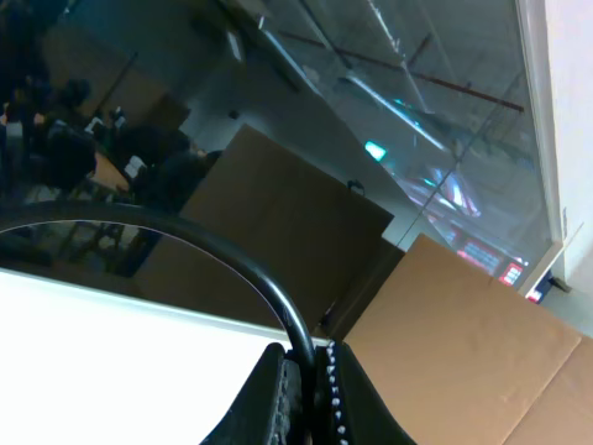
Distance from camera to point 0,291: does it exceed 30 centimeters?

Yes

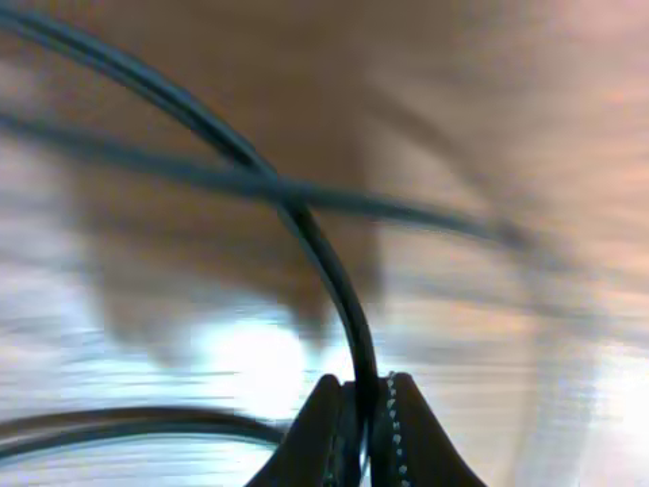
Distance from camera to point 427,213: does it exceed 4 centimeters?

Yes

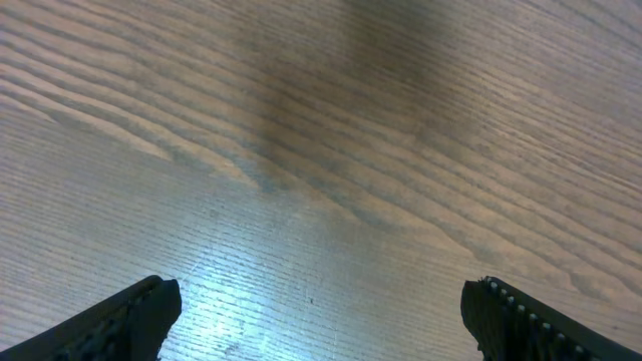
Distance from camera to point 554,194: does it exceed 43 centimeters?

No

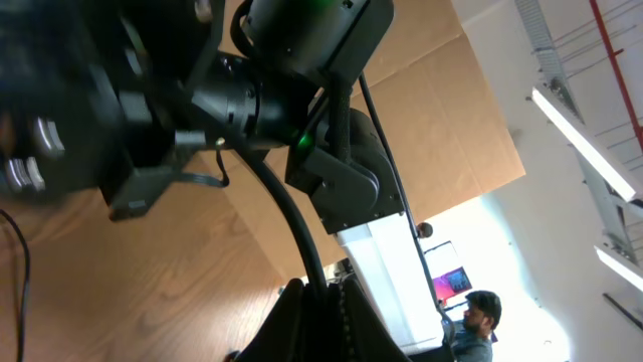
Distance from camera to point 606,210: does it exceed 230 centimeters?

Yes

